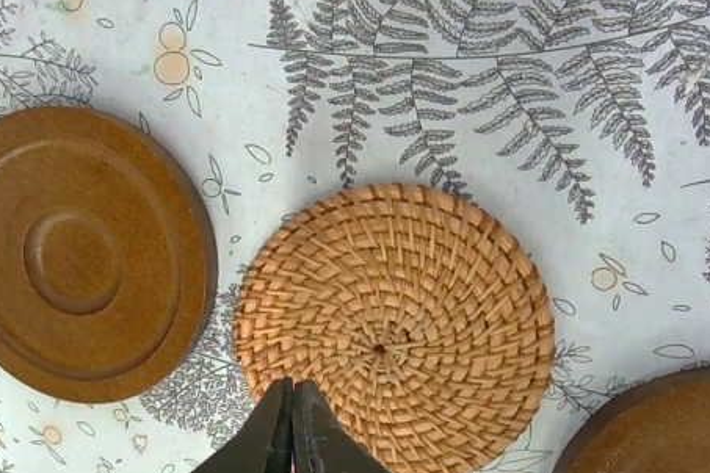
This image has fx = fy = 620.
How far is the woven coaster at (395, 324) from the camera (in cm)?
20.3
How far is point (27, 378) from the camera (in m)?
0.238
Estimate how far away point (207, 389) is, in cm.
23.4
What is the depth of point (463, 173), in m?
0.192
